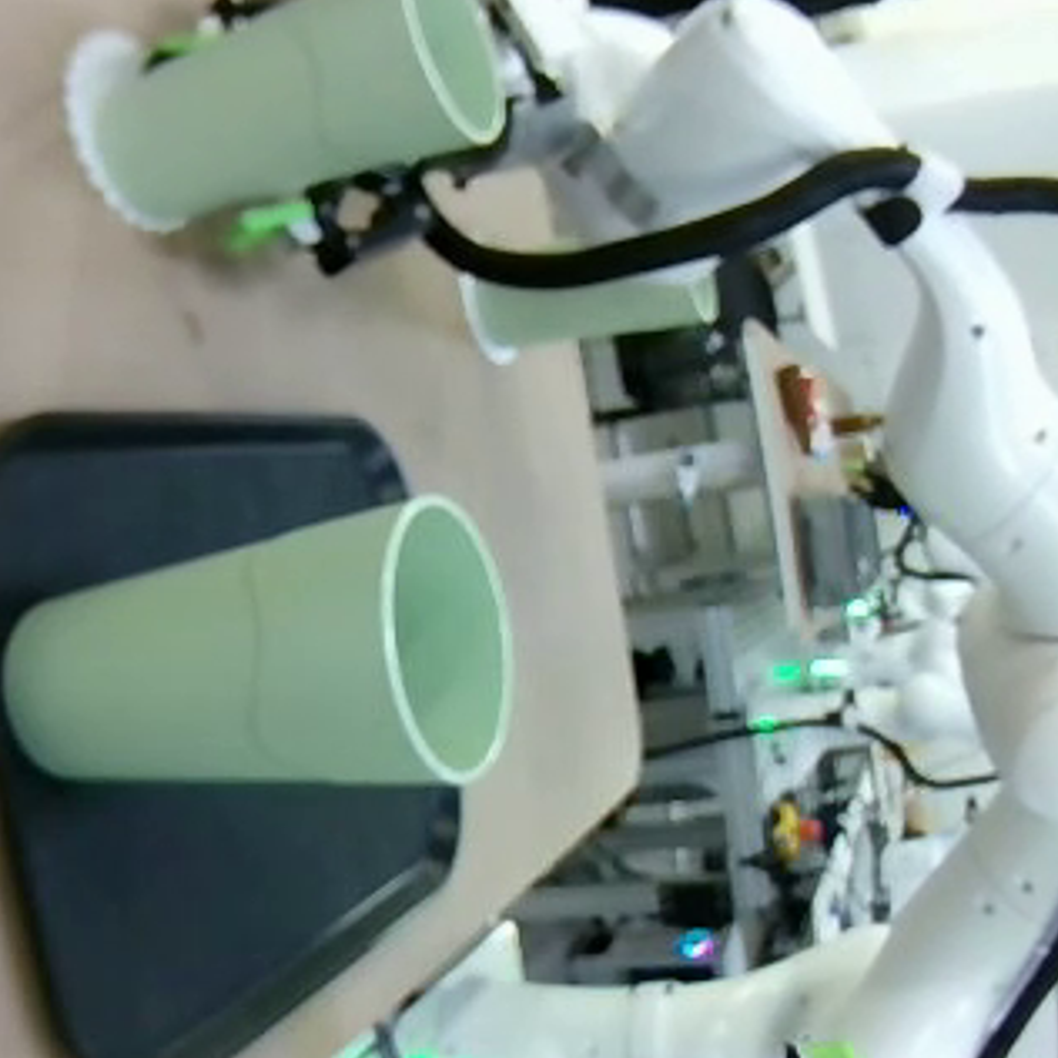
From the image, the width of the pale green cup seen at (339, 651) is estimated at 72 millimeters.
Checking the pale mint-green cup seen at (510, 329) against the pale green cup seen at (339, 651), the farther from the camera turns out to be the pale mint-green cup.
